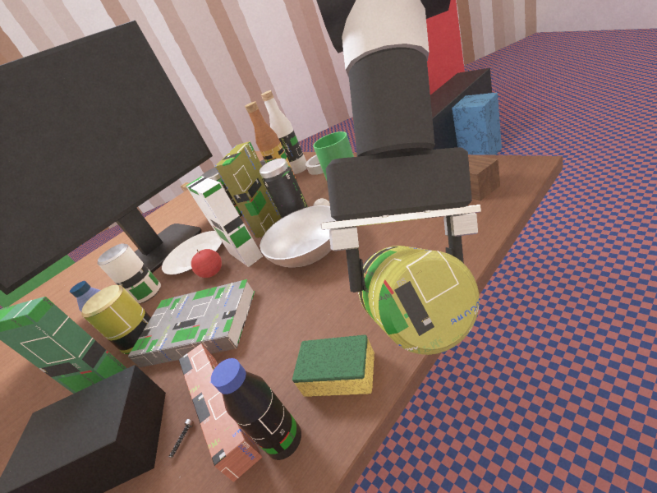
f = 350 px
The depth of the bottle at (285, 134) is 98.2 centimetres.
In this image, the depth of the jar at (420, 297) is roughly 24.0 centimetres.
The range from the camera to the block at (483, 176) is 61.6 centimetres.
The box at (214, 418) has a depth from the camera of 41.3 centimetres.
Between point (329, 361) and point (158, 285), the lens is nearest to point (329, 361).
